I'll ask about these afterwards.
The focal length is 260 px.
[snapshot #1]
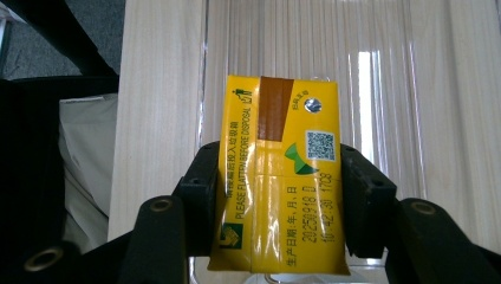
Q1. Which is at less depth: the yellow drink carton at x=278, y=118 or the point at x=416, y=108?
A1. the yellow drink carton at x=278, y=118

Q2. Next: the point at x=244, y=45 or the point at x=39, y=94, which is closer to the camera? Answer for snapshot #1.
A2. the point at x=244, y=45

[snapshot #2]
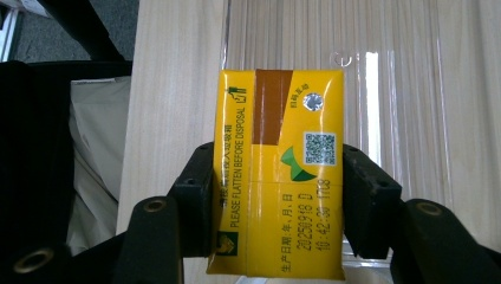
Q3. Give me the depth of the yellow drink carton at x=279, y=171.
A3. 66 mm

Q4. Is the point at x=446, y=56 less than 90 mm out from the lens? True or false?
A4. false

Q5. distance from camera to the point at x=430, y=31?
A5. 201 mm

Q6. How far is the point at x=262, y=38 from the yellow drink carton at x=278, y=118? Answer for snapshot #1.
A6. 157 mm

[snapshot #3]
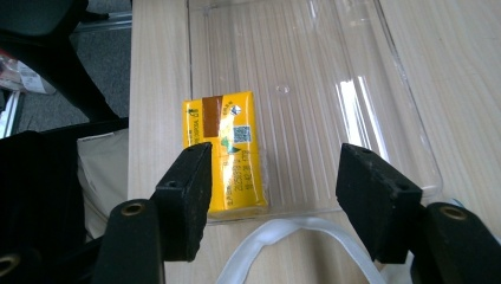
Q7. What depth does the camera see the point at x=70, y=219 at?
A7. 310 mm

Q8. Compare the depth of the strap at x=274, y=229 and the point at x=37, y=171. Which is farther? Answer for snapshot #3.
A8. the point at x=37, y=171

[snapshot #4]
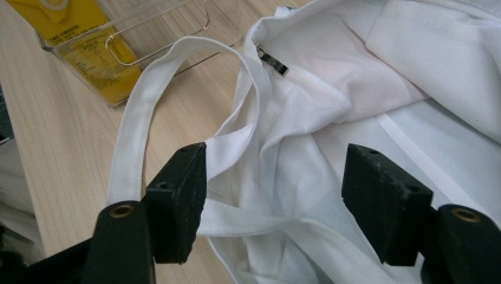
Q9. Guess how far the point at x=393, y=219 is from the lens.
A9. 69 mm

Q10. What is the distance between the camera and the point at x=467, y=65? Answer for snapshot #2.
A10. 194 mm

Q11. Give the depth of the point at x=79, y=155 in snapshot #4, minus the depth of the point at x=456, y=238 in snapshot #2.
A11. 171 mm

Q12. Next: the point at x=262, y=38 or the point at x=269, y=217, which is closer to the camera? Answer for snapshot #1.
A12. the point at x=269, y=217

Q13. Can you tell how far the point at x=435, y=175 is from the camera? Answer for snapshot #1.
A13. 191 mm

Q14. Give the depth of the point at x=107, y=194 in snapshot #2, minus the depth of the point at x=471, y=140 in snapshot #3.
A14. 60 mm

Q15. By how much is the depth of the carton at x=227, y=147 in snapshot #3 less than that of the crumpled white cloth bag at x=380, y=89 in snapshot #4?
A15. 75 mm

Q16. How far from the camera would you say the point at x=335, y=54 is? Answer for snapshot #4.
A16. 226 mm

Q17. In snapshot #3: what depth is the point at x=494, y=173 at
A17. 226 mm

